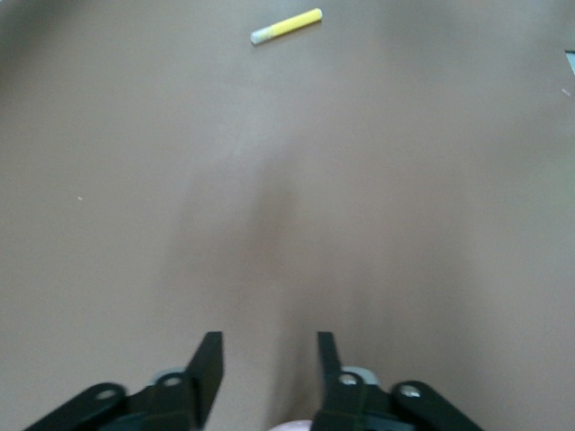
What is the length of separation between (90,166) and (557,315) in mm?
519

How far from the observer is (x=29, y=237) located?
0.355 meters

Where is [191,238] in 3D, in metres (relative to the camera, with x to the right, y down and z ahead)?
(-0.102, 0.020, 0.361)

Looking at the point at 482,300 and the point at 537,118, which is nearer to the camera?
the point at 482,300

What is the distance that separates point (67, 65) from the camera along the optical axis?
19.60 inches

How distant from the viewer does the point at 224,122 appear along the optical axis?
0.448m

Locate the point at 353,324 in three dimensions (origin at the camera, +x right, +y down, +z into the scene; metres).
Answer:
(0.058, 0.097, 0.320)

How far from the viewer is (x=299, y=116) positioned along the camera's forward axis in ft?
1.504

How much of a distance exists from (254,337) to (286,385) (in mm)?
49

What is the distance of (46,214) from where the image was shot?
37.0cm

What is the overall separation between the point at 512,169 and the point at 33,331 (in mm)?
540

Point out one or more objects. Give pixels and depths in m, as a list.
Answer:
- lime green pen (286, 25): 0.559 m

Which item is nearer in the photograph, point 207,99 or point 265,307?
point 265,307

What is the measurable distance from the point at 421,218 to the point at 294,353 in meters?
0.200

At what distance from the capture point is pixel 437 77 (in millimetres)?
510

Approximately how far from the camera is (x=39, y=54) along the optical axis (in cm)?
50.8

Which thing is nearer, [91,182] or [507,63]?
[91,182]

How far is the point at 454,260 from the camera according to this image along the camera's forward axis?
14.07 inches
